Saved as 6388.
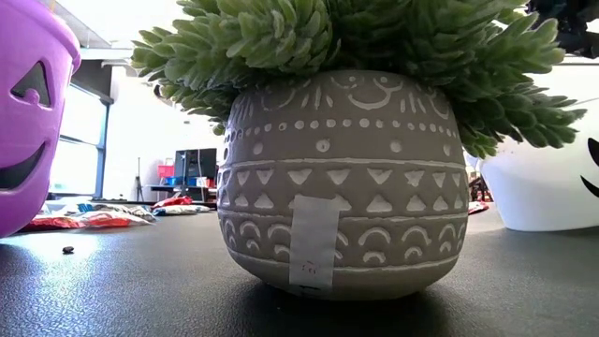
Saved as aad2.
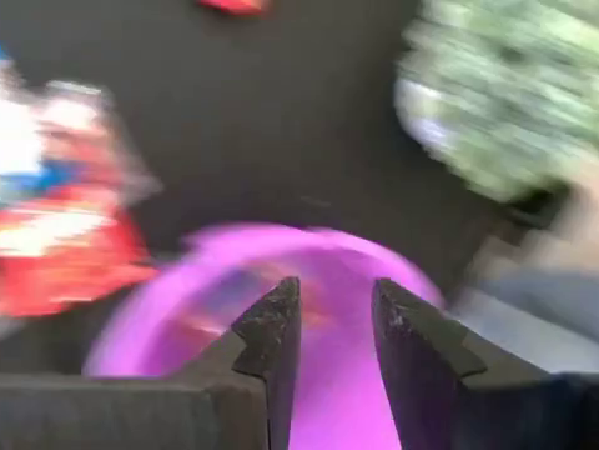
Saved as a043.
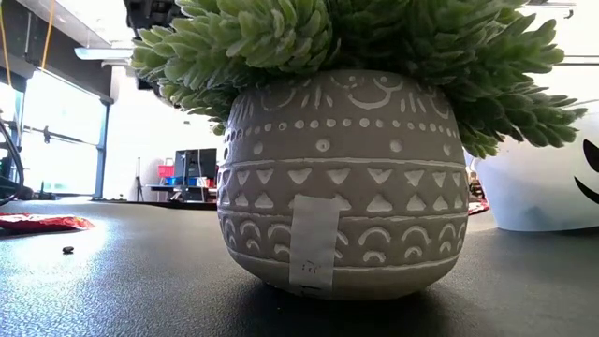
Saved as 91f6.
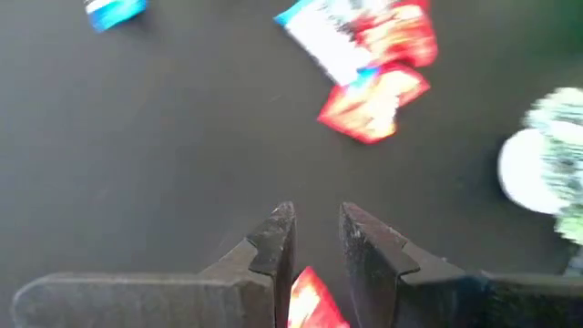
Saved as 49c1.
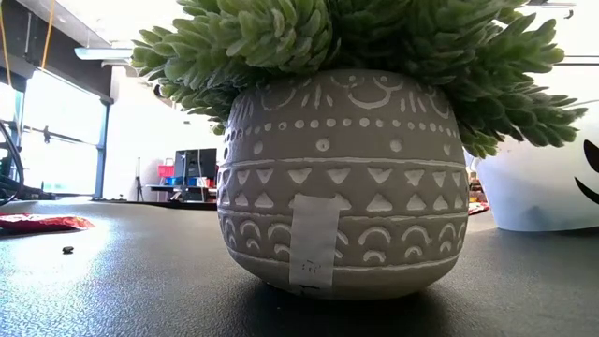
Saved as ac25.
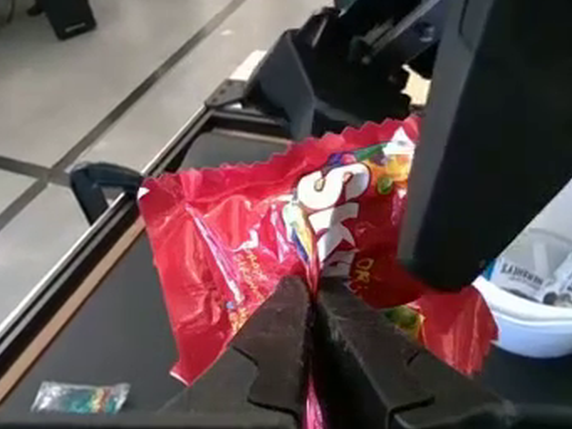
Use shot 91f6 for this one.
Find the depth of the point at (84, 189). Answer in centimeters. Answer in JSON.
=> {"answer_cm": 21.9}
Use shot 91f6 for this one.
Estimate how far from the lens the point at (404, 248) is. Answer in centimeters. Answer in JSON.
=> {"answer_cm": 7.1}
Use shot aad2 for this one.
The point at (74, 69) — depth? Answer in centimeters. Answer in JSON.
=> {"answer_cm": 26.1}
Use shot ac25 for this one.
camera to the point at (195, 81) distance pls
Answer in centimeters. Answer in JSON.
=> {"answer_cm": 256.6}
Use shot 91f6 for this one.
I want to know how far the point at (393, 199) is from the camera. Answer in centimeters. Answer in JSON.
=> {"answer_cm": 29.7}
